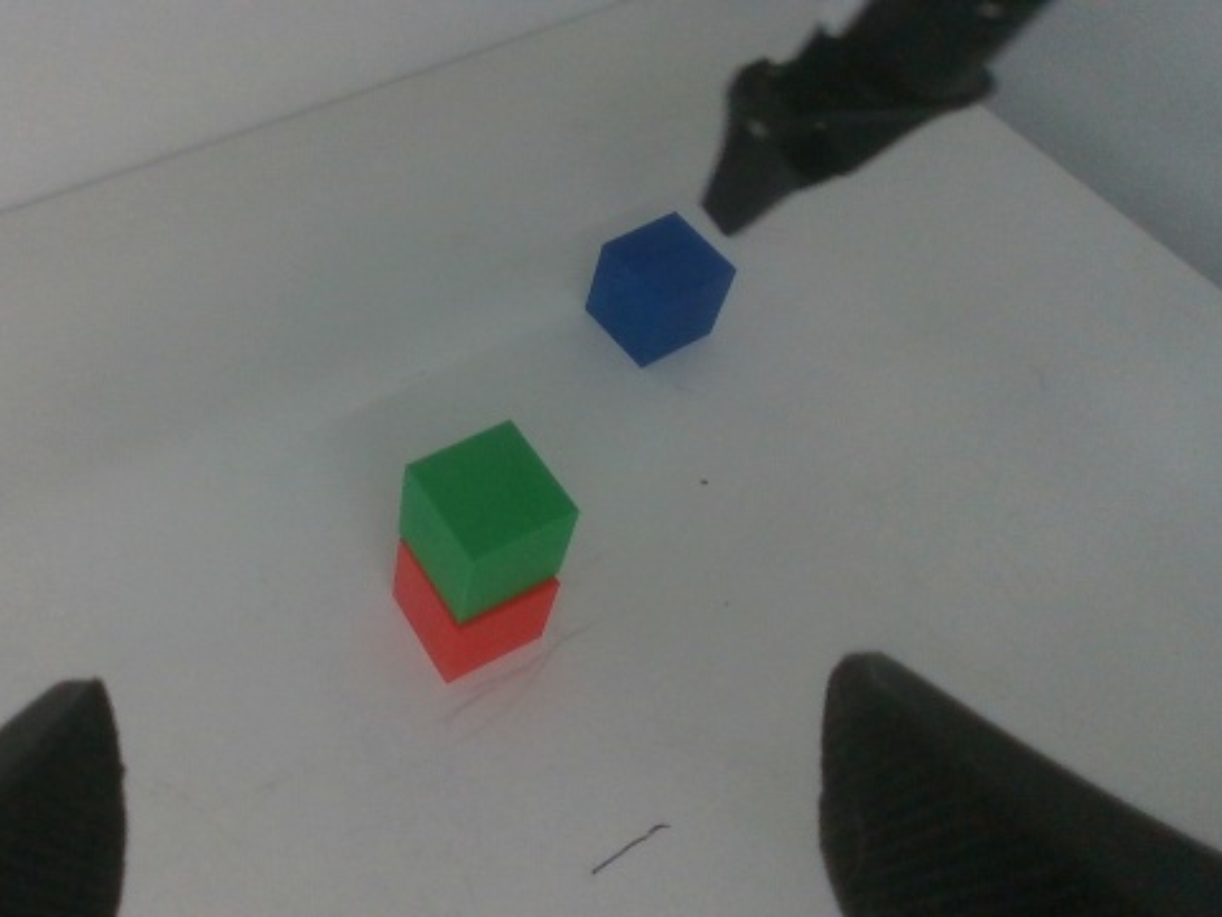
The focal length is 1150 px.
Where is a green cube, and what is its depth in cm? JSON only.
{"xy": [490, 513], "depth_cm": 43.9}
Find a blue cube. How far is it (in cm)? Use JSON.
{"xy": [660, 284], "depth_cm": 58.9}
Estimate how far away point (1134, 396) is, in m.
0.64
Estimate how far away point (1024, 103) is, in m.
0.86
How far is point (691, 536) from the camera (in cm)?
56.9
